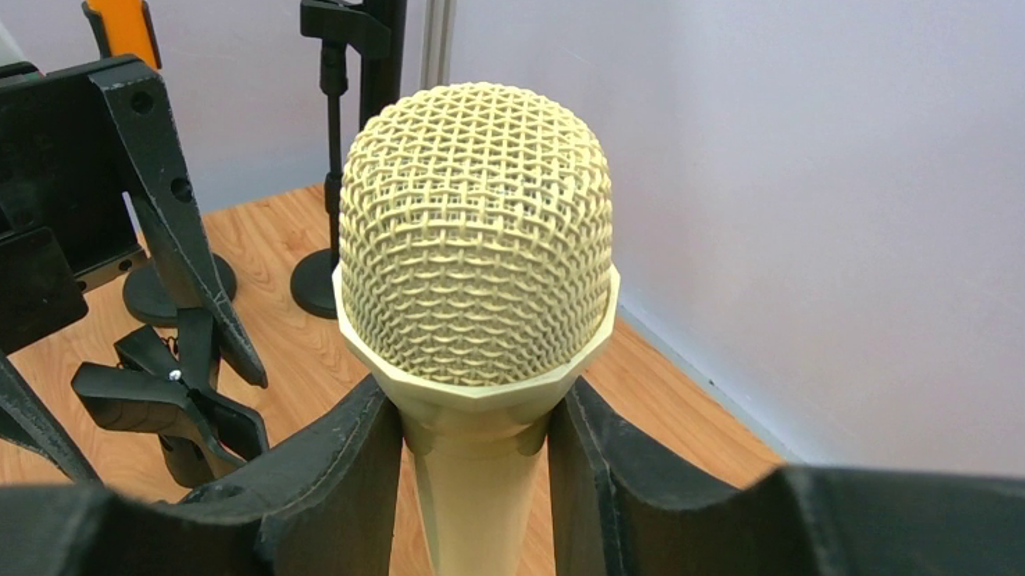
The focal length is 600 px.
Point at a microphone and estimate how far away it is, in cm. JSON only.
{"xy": [477, 276], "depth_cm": 8.2}
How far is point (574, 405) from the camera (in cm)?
11.1
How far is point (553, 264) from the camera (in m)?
0.083
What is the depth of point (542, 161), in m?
0.082
